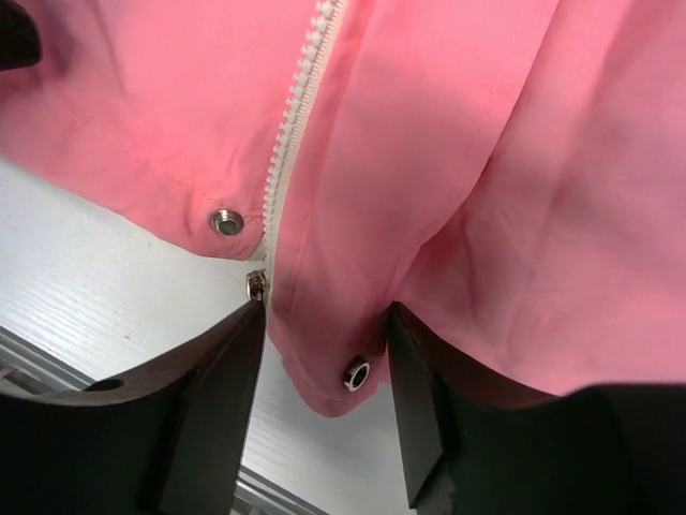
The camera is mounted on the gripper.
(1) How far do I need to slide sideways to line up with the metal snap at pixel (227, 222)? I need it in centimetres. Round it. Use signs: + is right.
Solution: -3
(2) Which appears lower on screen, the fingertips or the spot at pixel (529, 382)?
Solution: the spot at pixel (529, 382)
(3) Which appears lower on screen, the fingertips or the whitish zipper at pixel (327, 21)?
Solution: the fingertips
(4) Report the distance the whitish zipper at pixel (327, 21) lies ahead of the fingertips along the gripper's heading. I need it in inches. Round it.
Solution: 1
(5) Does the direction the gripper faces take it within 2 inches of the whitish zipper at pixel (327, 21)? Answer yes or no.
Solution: no
